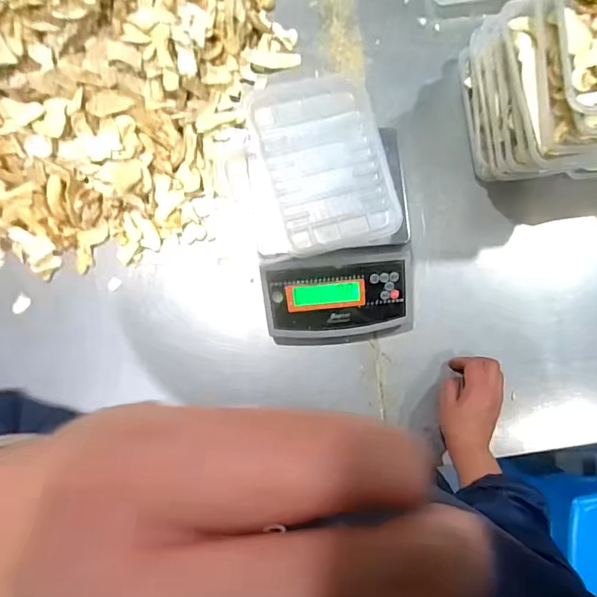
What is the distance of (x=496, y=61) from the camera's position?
1.855ft

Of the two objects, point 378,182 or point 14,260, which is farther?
point 14,260

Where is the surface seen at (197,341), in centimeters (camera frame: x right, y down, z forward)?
(-13.0, 6.5, 65.4)

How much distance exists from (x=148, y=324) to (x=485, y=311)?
466mm

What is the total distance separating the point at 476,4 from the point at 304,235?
444 millimetres

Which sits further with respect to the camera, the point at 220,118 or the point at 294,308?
the point at 220,118

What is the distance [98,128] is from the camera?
62.2 centimetres

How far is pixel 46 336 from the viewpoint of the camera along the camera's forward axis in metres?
0.67

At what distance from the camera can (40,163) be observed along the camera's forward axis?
0.62m

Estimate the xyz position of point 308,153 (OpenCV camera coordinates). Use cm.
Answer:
(1.8, -15.7, 55.5)

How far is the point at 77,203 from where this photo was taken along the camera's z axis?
0.63 m

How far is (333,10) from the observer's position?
2.292 feet

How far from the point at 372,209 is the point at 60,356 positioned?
0.45m

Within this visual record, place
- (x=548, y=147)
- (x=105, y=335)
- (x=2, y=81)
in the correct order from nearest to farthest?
(x=548, y=147)
(x=2, y=81)
(x=105, y=335)

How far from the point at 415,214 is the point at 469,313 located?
16.0 cm

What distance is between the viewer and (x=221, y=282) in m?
0.66

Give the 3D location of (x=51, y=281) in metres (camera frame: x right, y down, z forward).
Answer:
(-0.311, -0.013, 0.668)

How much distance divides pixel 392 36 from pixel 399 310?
1.273 feet

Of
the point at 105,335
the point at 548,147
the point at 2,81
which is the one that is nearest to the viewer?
the point at 548,147

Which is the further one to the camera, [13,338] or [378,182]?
[13,338]

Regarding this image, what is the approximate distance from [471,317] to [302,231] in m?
0.27

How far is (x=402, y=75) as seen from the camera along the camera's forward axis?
68.0 centimetres

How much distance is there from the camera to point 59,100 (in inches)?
24.11
